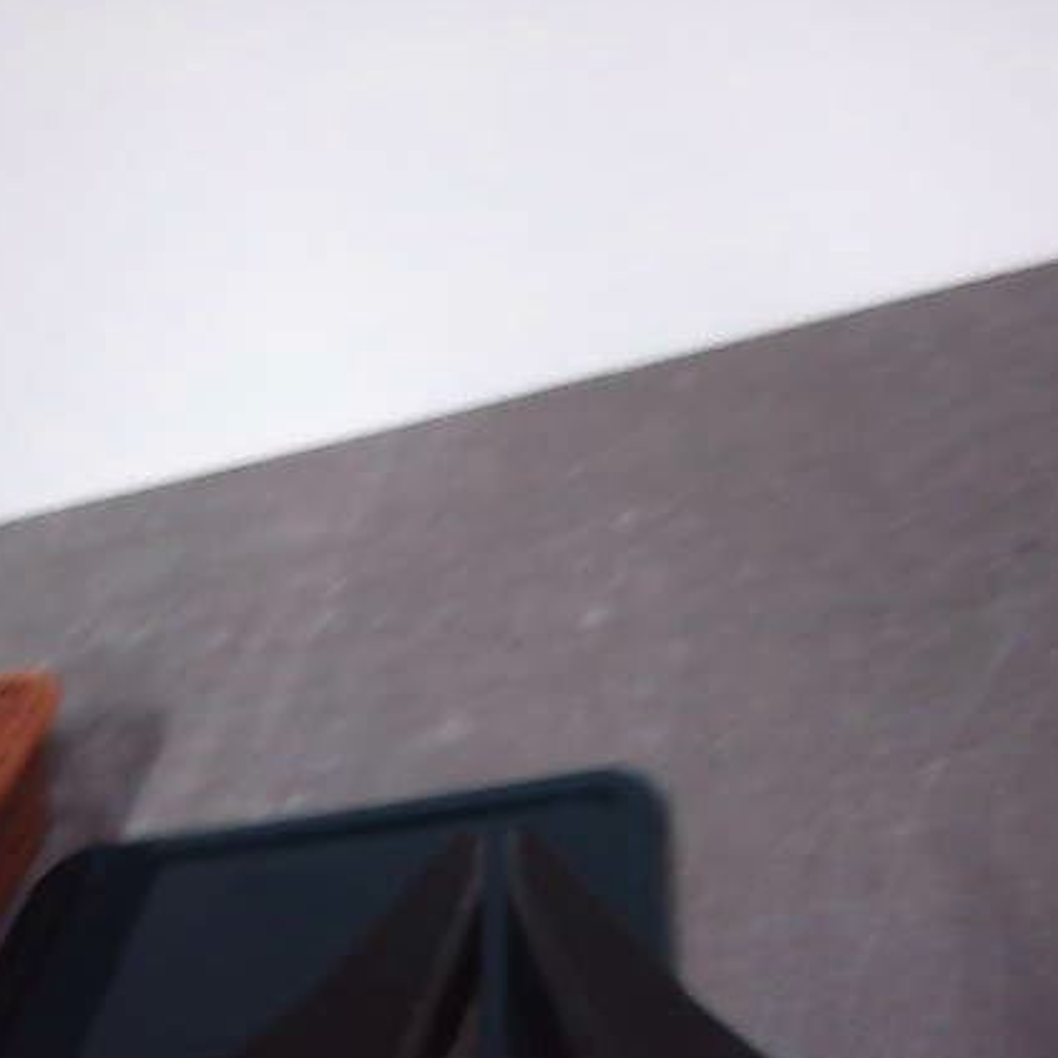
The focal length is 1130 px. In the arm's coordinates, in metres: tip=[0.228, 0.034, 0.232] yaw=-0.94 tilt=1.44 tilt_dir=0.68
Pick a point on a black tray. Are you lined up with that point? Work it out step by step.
Black tray: at (270, 971)
Spot straight below the gripper: below the image
Error right in the image ≈ -0.155 m
Error up in the image ≈ 0.198 m
Image right, in the arm's axes = (cos(yaw), sin(yaw)) = (cos(-0.94), sin(-0.94)) = (0.590, -0.808)
Image up, in the arm's axes = (-sin(yaw), cos(yaw)) = (0.808, 0.590)
Move = error right × image right + error up × image up = -0.155 × (0.590, -0.808) + 0.198 × (0.808, 0.590) = (0.069, 0.242) m
New position = tip + move = (0.228, 0.034) + (0.069, 0.242) = (0.297, 0.276) m
Length of the move = √(0.069² + 0.242²) = 0.252 m
Lined up (within 0.02 m)? 0.252 ≥ 0.02, so no
